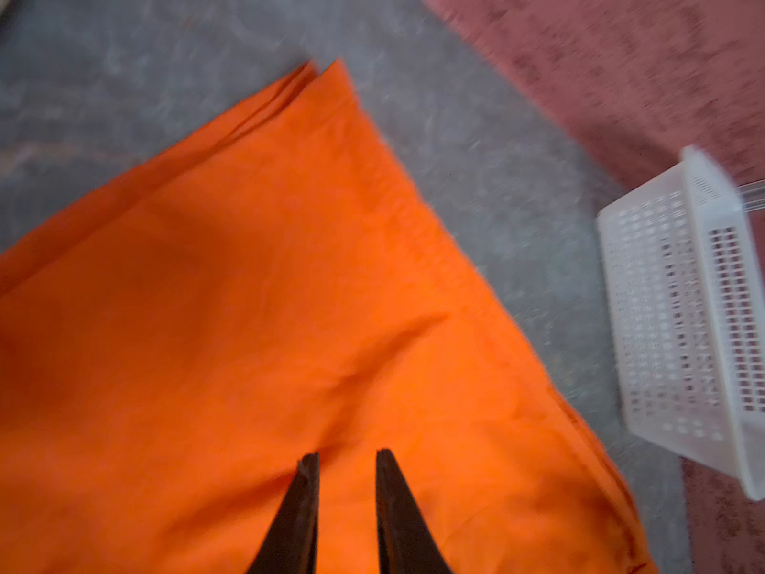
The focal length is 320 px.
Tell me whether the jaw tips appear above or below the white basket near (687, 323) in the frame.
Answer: below
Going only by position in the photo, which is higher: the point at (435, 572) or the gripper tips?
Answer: the gripper tips
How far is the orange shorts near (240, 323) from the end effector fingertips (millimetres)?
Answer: 107
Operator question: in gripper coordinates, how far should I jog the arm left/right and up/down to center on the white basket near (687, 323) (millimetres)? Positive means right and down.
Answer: [366, 101]
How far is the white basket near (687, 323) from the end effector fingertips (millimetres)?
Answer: 441
